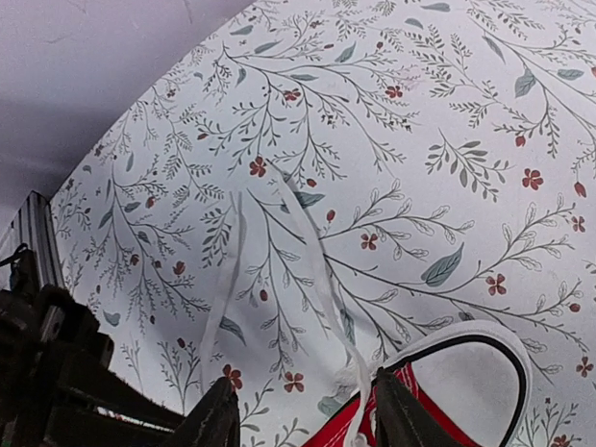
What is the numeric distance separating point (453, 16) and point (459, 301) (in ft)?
0.884

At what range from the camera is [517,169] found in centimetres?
19.0

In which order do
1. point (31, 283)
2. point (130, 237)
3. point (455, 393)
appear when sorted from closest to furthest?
point (455, 393), point (130, 237), point (31, 283)

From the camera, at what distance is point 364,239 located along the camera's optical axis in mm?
211

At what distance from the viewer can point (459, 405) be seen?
121mm

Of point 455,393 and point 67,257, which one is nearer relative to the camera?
point 455,393

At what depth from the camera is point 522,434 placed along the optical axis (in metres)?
0.133

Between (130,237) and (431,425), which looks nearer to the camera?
(431,425)

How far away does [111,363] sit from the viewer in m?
0.243

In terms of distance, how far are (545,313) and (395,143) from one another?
156mm

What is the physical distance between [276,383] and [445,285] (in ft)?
0.405

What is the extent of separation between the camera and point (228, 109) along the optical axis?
0.300 metres

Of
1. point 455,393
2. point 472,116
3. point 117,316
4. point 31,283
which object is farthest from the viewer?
point 31,283

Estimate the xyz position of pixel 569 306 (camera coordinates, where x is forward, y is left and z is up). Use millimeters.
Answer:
(149, -167, -51)

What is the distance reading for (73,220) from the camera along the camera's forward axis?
333mm

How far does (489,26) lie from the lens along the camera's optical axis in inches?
9.37

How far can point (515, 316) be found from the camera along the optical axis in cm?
16.1

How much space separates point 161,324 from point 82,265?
5.50 inches

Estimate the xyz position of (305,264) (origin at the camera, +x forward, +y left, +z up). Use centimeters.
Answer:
(21.9, -0.5, -2.8)

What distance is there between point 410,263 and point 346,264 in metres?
0.041

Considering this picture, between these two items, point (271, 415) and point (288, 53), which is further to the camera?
point (288, 53)

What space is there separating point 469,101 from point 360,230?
13.5cm

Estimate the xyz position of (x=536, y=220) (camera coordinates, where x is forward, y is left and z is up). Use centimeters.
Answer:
(17.4, -15.5, 0.2)
